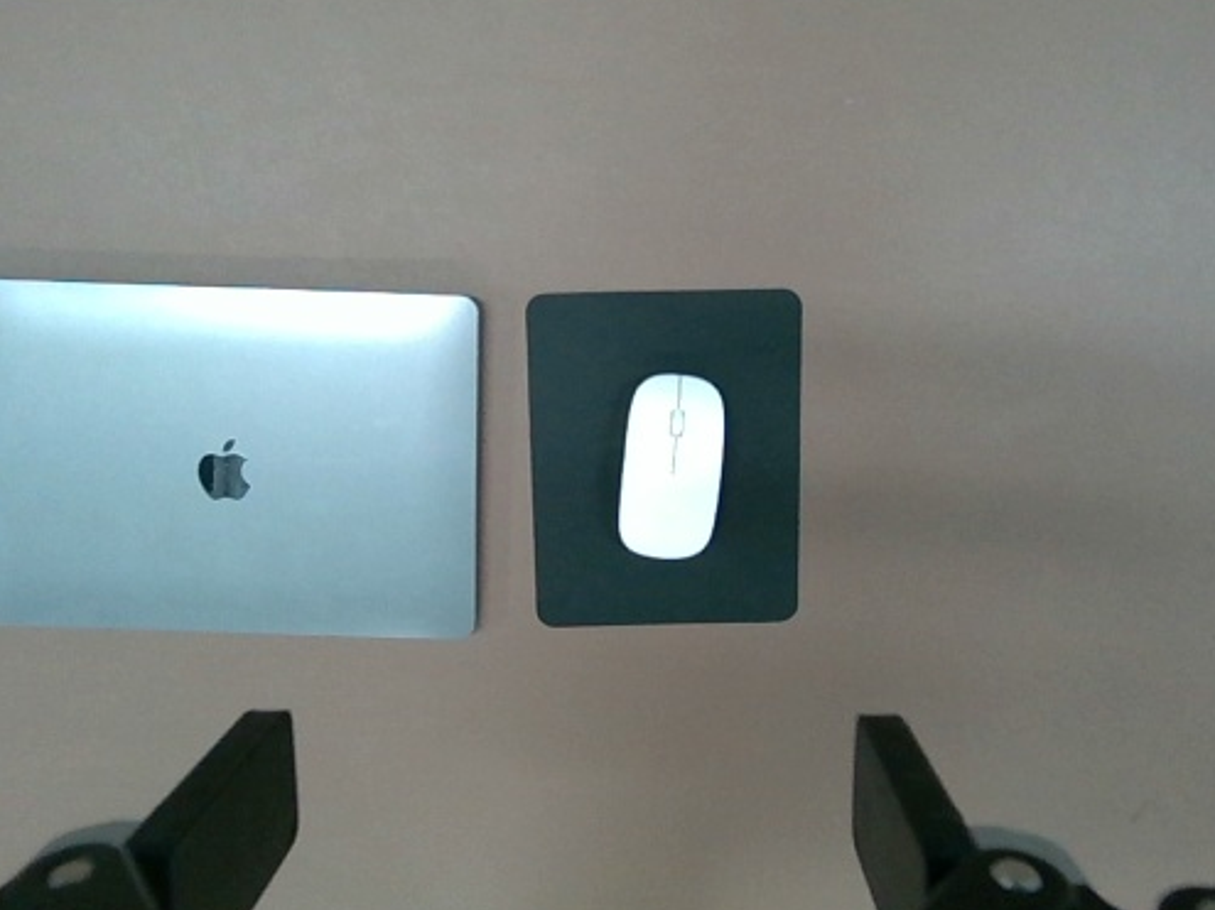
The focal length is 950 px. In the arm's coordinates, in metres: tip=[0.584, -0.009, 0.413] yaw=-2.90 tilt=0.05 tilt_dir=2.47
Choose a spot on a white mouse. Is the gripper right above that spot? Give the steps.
White mouse: pixel (671, 469)
Going straight down, the gripper lands at: (594, 419)
Gap right in the picture ≈ 0.044 m
Gap up in the picture ≈ -0.027 m
Picture right, in the arm's axes = (cos(yaw), sin(yaw)) = (cos(-2.90), sin(-2.90)) = (-0.971, -0.239)
Picture up, in the arm's axes = (-sin(yaw), cos(yaw)) = (0.239, -0.971)
Move = gap right × picture right + gap up × picture up = 0.044 × (-0.971, -0.239) + (-0.027) × (0.239, -0.971) = (-0.049, 0.016) m
Goal = tip + move = (0.584, -0.009) + (-0.049, 0.016) = (0.535, 0.007) m
Length of the move = √((-0.049)² + 0.016²) = 0.052 m
Lined up (within 0.02 m)? 0.052 ≥ 0.02, so no
